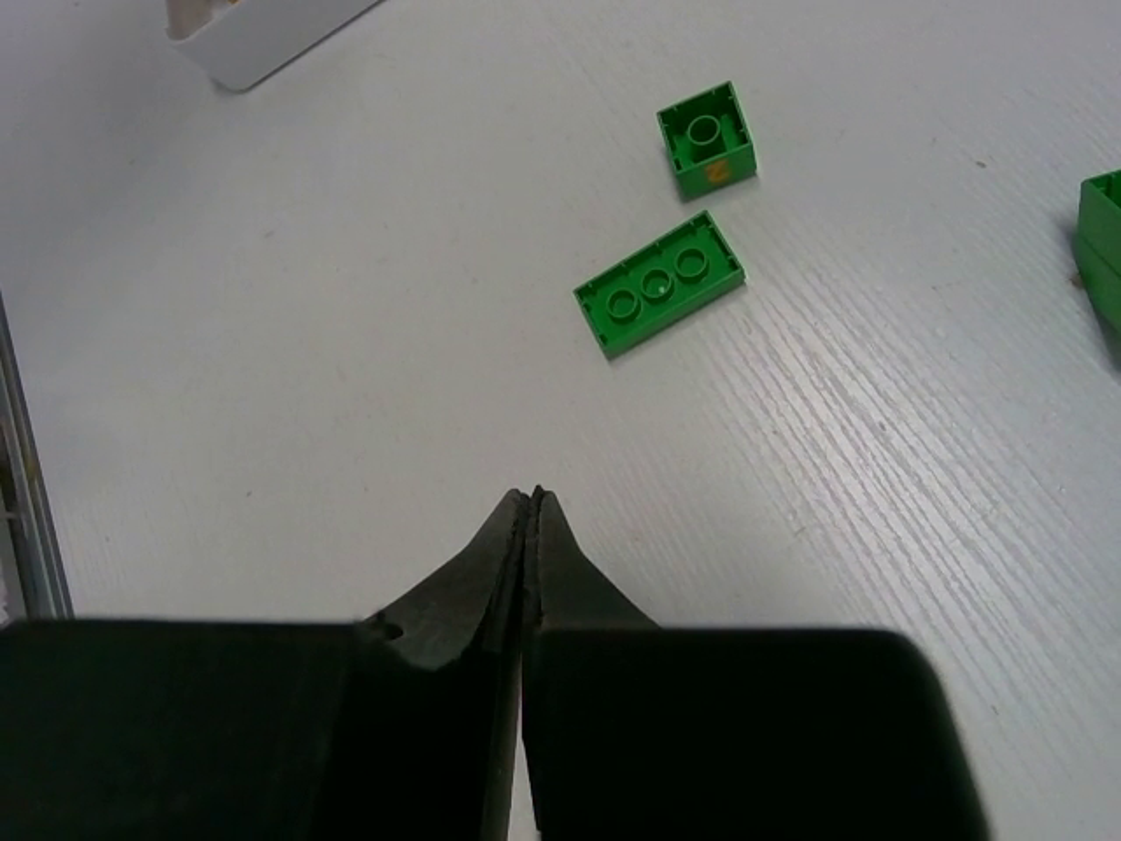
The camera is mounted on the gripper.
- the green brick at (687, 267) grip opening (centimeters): 3.4
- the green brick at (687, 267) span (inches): 2.5
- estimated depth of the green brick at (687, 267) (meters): 0.281
